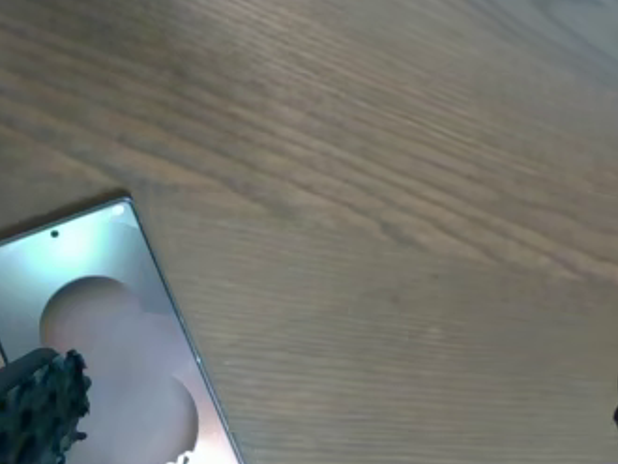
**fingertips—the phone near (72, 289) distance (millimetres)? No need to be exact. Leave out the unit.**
224

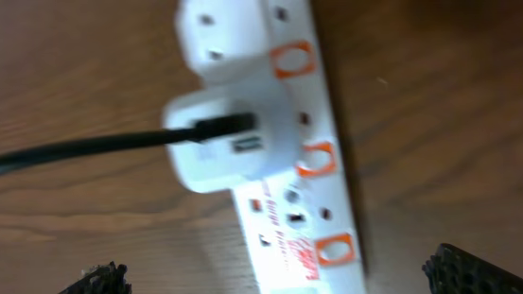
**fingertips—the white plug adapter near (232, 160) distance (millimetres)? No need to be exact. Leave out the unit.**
65

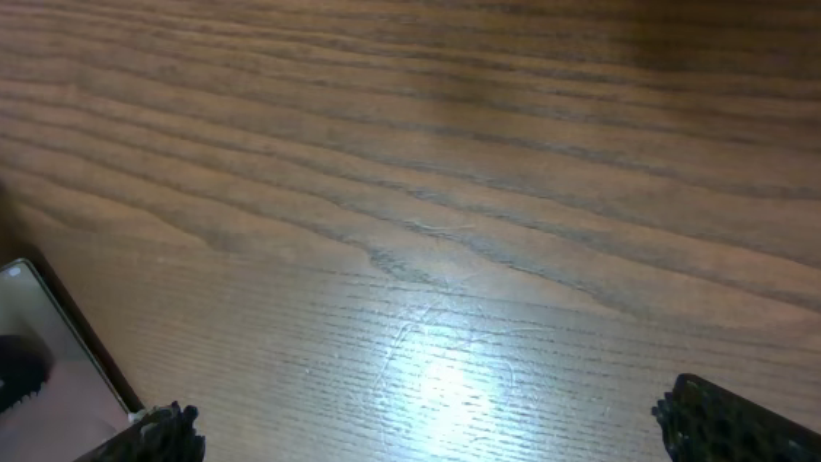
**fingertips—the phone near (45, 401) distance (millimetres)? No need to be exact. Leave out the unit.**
258

